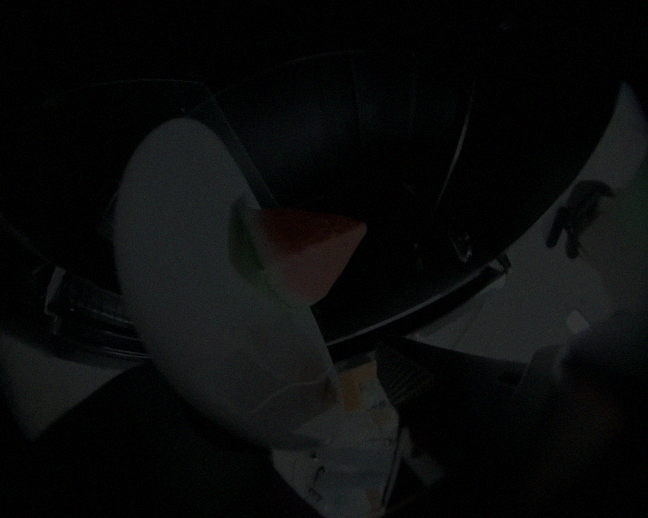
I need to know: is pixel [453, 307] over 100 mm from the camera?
Yep
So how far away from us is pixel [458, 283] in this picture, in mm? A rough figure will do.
205
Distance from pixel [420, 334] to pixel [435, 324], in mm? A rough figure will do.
30
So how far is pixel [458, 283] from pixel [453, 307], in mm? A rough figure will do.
39
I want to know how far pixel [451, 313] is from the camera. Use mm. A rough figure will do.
203
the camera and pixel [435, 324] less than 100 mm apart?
Nope
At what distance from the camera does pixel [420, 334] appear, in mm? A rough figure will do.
207
